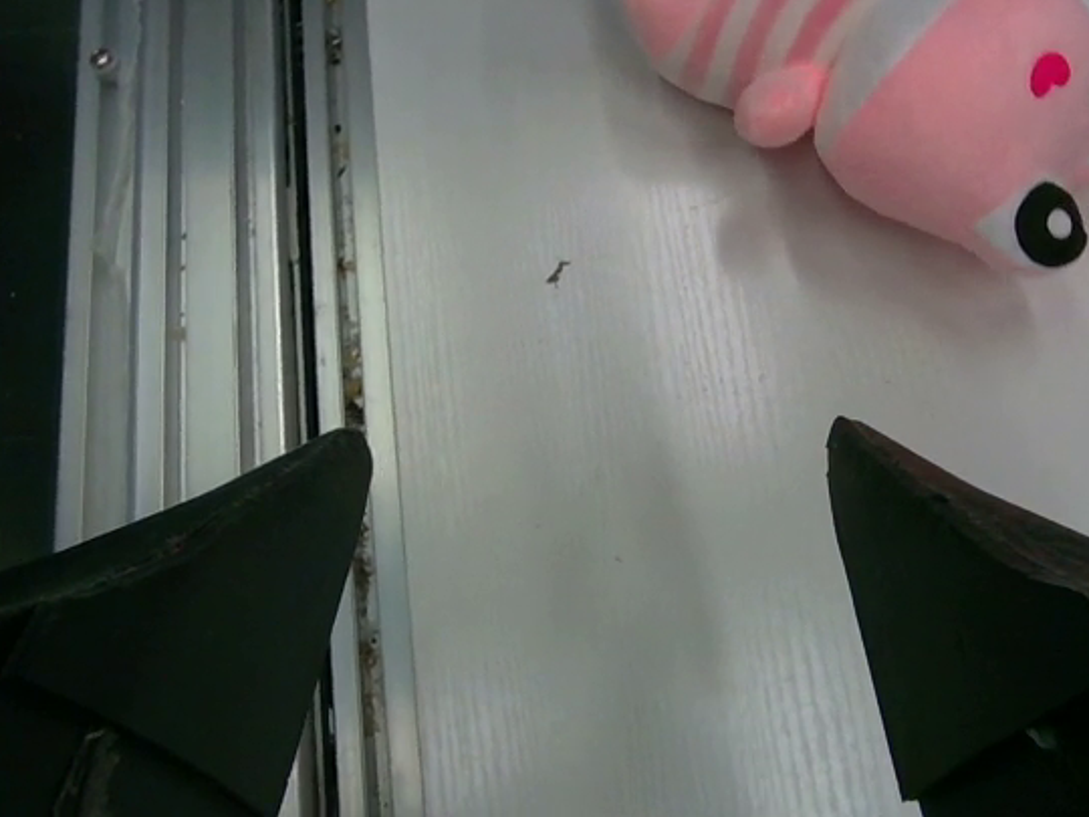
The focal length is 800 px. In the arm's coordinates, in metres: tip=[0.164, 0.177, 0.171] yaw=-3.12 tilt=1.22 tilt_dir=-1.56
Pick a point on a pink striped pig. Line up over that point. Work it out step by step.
Pink striped pig: pixel (944, 77)
Spot straight below the gripper: (605, 535)
Offset right in the image ≈ 0.110 m
Offset up in the image ≈ 0.131 m
Image right, in the arm's axes = (cos(yaw), sin(yaw)) = (cos(-3.12), sin(-3.12)) = (-1.000, -0.022)
Image up, in the arm's axes = (-sin(yaw), cos(yaw)) = (0.022, -1.000)
Move = offset right × image right + offset up × image up = 0.110 × (-1.000, -0.022) + 0.131 × (0.022, -1.000) = (-0.107, -0.133) m
Target = tip + move = (0.164, 0.177) + (-0.107, -0.133) = (0.057, 0.044) m
Length of the move = √((-0.107)² + (-0.133)²) = 0.171 m
Already lined up (within 0.02 m)? 0.171 ≥ 0.02, so no
